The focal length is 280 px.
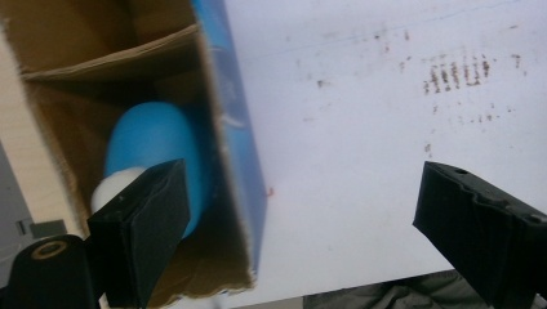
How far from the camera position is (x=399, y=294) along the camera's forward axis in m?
0.51

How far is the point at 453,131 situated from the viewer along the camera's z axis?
316 mm

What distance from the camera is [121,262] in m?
0.06

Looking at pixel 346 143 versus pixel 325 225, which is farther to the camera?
pixel 325 225

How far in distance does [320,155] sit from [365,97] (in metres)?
0.08

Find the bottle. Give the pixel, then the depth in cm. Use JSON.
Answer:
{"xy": [154, 148], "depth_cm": 15.2}

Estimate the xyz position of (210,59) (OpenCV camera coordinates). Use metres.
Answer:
(-0.032, -0.049, 0.144)

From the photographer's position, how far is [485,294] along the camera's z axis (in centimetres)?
7.0

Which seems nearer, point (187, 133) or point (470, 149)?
point (187, 133)

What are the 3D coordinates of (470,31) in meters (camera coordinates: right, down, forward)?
(0.209, -0.131, 0.295)

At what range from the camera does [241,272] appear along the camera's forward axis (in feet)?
0.59

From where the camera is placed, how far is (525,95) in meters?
0.31

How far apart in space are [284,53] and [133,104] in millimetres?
159

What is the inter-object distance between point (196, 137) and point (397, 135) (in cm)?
23.8

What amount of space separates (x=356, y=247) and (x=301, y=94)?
199 millimetres

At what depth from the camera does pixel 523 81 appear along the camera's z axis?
0.30 m

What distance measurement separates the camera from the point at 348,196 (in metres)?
0.33

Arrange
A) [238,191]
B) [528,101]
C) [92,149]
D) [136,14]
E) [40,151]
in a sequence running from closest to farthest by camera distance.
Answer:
[238,191] < [92,149] < [136,14] < [528,101] < [40,151]
